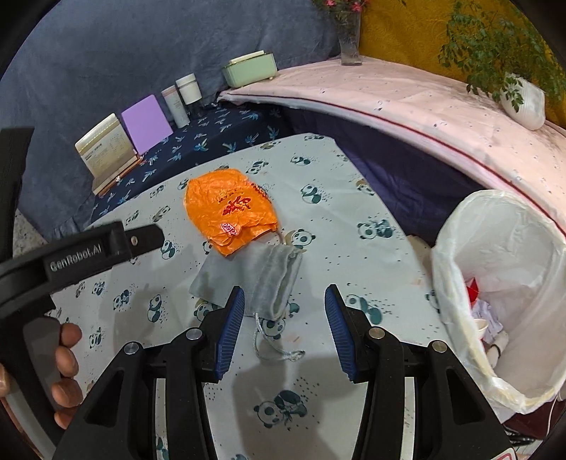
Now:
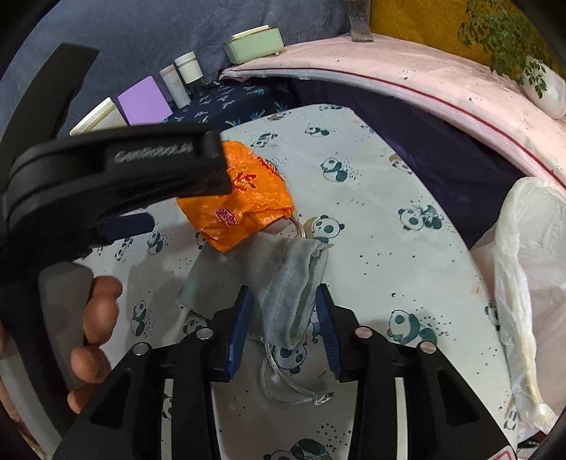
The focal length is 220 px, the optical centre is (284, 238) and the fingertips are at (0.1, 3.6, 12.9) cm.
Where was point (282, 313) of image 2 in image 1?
[268, 294]
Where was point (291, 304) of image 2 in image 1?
[274, 288]
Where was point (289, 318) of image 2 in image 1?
[272, 298]
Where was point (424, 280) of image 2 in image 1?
[373, 274]
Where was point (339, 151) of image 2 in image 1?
[316, 178]
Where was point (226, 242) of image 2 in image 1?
[229, 248]
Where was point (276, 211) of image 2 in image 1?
[264, 226]
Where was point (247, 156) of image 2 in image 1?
[243, 182]
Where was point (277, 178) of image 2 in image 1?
[266, 201]
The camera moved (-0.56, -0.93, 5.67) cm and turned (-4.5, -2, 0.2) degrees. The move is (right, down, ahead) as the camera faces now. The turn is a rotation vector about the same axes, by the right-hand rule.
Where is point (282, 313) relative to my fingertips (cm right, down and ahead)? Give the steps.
Same point in image 1: (268, 294)
Lens distortion: small
Without the rotation = (268, 294) rotated by (4.5, 2, -0.2) degrees = (276, 276)
Shift in y = 276 - 313 = -37 px
Pixels from centre = 276 - 238 = 38 px
Depth = (focal length * move down - pixels from centre * move ahead) / shift = (220 * (-0.93) - 38 * 5.67) / (-37) = (-204.6 - 215.46) / (-37) = -420.06 / (-37) = 11.4 cm
Right of the camera: about -0.1 cm
Down from the camera: about 4.1 cm
Offset = (right, down, depth) - fingertips = (-0.1, 4.1, 11.4) - (0.1, 3.6, 12.9) = (-0.2, 0.5, -1.5) cm
Between the fingers? yes
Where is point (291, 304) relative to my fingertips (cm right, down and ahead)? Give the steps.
Same point in image 1: (274, 288)
Lens distortion: small
Without the rotation = (274, 288) rotated by (4.5, 2, -0.2) degrees = (282, 270)
Shift in y = 270 - 304 = -34 px
Pixels from centre = 270 - 238 = 32 px
Depth = (focal length * move down - pixels from centre * move ahead) / shift = (220 * (-0.93) - 32 * 5.67) / (-34) = (-204.6 - 181.44) / (-34) = -386.04 / (-34) = 11.4 cm
Right of the camera = (x - centre x) * depth / focal length = (291 - 284) * 11.4 / 220 = 0.4 cm
Down from the camera = (y - centre y) * depth / focal length = (304 - 238) * 11.4 / 220 = 3.4 cm
Offset = (right, down, depth) - fingertips = (0.4, 3.4, 11.4) - (0.1, 3.6, 12.9) = (0.3, -0.2, -1.5) cm
Between the fingers? yes
